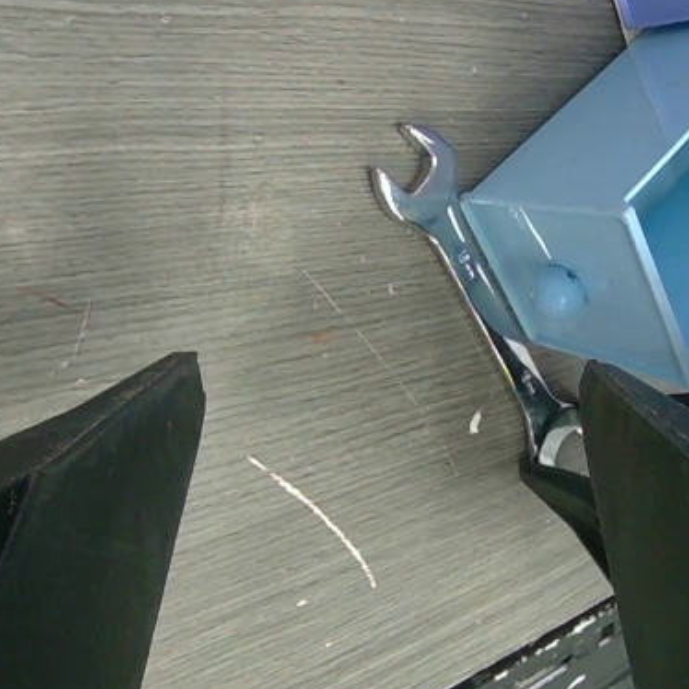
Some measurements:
If the arm slides the silver spanner to the right in the image, does that move it away from or toward the blue knob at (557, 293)?
toward
If the blue knob and the silver spanner traded places, would the blue knob then be on the left or right of the silver spanner in the photo?
left
